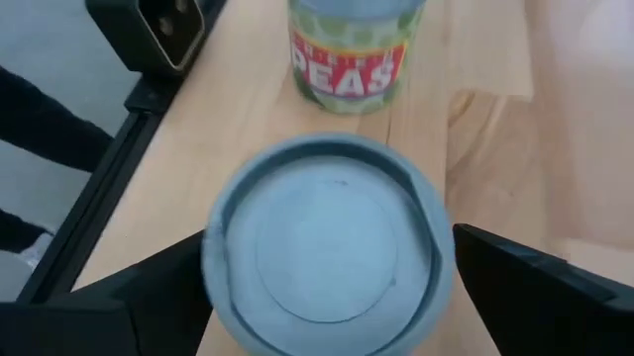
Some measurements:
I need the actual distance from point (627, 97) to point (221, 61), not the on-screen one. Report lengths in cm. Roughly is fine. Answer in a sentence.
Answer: That's roughly 23 centimetres.
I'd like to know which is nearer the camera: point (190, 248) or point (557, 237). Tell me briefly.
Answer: Going with point (190, 248).
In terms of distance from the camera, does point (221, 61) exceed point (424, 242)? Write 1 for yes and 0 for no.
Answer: 1
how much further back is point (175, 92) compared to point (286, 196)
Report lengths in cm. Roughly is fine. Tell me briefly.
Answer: About 9 centimetres.
